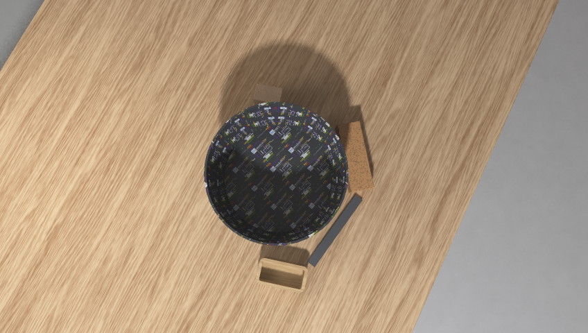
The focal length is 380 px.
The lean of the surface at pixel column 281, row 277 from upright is 90 deg.
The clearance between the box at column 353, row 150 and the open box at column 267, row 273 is 0.163 metres.
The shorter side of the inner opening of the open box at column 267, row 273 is 0.036 metres.
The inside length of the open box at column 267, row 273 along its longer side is 0.080 metres.
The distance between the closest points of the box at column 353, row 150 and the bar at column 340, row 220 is 0.006 metres.
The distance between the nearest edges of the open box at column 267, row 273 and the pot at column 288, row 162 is 0.040 metres.
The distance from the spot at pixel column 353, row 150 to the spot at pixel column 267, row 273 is 0.284 metres.
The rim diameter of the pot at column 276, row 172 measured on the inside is 0.232 metres.
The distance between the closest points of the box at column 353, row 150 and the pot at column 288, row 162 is 0.018 metres.
